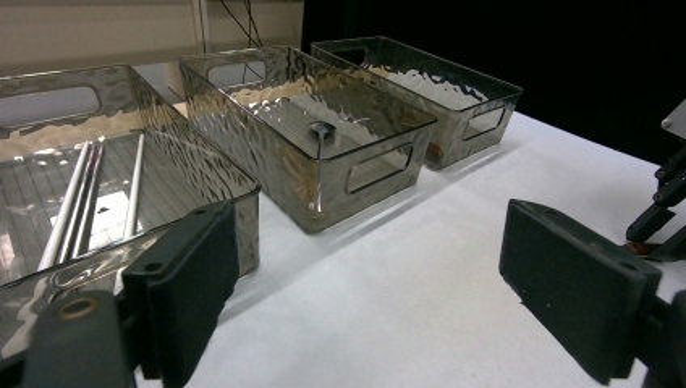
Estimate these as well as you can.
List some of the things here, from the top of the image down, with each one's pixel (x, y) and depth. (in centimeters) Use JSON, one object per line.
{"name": "clear gray plastic bin", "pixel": [473, 109], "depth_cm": 37.7}
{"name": "clear gray plastic bin", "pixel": [324, 144], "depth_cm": 42.3}
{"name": "clear gray plastic bin", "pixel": [156, 170], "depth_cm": 34.5}
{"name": "white stick", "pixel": [130, 225], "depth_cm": 28.1}
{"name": "white stick", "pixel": [49, 256], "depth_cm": 24.9}

